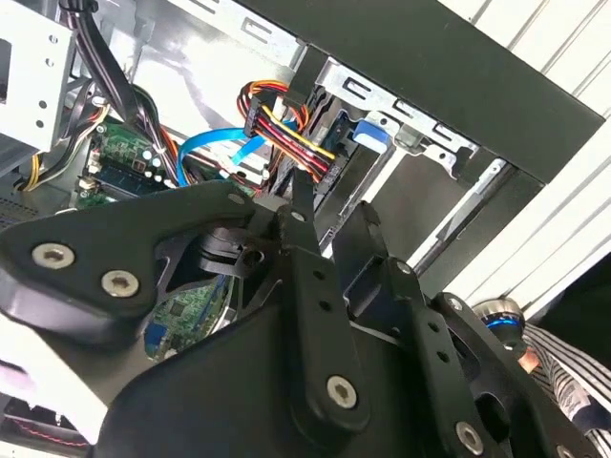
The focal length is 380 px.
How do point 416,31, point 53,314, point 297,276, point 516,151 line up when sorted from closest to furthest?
point 53,314
point 297,276
point 416,31
point 516,151

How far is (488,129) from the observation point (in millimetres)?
165

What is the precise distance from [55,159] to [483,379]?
380 mm

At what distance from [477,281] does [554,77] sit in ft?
0.752

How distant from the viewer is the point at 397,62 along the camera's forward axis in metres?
0.150

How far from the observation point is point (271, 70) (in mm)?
313

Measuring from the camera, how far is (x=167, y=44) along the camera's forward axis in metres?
0.303

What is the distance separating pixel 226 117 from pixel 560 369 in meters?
0.638

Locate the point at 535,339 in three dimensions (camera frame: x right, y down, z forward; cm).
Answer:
(37.6, 18.2, 61.0)

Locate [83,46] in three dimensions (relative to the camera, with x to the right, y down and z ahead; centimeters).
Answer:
(-11.0, -9.0, 18.6)

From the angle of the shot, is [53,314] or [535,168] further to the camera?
[535,168]

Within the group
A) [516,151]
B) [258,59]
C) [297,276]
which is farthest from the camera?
[258,59]

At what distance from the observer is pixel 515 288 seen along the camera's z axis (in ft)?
1.476

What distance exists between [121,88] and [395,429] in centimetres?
21.2

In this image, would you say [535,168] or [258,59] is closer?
[535,168]

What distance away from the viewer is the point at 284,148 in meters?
0.190

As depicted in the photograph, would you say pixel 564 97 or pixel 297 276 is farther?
pixel 564 97

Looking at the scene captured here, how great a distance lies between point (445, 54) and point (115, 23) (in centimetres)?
20.9

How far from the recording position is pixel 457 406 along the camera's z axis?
7.1 centimetres

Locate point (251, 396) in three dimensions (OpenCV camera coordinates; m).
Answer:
(-0.009, 0.028, 0.063)

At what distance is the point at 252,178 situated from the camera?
14.15 inches

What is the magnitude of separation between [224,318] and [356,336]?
0.283m

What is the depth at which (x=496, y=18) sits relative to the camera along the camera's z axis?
299 mm
